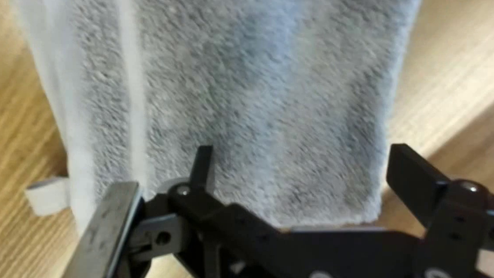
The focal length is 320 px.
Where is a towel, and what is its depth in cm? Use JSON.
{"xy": [239, 90], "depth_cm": 17.8}
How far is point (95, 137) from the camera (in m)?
0.18
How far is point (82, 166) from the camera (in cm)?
18.9
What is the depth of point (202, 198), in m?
0.11
